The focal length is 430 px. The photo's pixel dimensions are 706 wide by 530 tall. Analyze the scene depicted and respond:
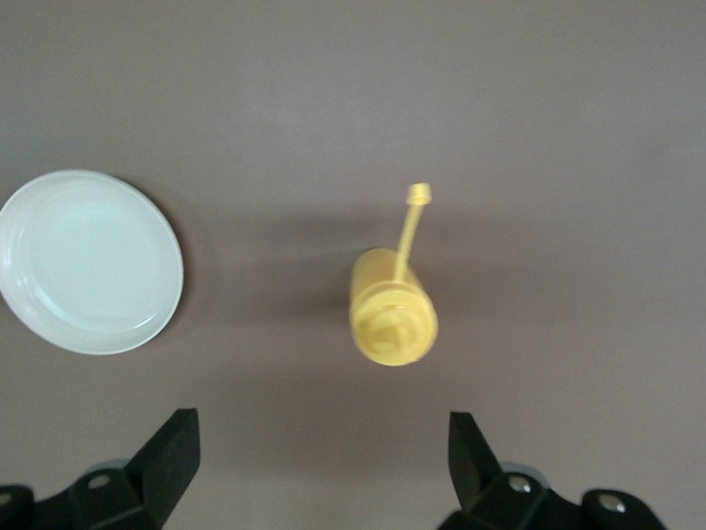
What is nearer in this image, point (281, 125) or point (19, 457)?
point (281, 125)

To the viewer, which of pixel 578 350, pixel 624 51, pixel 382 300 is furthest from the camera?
pixel 578 350

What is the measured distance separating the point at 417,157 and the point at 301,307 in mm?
206

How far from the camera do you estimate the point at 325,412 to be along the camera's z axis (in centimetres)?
51.3

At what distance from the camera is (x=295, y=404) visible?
510mm

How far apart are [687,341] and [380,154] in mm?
424

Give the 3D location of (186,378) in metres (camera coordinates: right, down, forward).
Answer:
(-0.198, 0.131, 0.500)

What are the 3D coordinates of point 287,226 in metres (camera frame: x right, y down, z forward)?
(-0.073, -0.043, 0.460)

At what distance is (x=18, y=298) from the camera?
454mm

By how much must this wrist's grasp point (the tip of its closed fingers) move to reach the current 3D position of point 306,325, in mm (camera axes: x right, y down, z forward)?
(-45, 7, 323)

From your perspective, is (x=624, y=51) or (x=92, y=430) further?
(x=92, y=430)

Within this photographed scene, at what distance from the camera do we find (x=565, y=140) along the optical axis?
1.457 ft

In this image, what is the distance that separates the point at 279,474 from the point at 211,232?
31.2cm

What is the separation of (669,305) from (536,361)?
16.3cm

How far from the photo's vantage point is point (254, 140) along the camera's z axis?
1.444 feet

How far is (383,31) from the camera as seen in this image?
418mm

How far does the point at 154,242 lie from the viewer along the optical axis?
45.5 cm

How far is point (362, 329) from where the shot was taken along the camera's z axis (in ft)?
1.04

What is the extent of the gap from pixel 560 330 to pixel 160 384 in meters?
0.47

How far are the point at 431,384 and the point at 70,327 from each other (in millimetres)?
416

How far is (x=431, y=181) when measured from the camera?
452 millimetres

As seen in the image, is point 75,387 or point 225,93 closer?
point 225,93

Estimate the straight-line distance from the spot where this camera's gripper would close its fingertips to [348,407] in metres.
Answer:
0.36

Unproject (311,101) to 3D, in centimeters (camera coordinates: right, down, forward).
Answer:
(-4.5, -16.8, 43.2)

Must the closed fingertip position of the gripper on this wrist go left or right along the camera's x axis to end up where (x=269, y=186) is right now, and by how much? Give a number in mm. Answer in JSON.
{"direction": "left", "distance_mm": 80}

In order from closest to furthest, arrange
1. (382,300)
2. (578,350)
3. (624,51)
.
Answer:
1. (382,300)
2. (624,51)
3. (578,350)

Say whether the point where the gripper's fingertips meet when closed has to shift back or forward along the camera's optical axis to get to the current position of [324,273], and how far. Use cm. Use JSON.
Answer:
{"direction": "forward", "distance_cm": 30.9}
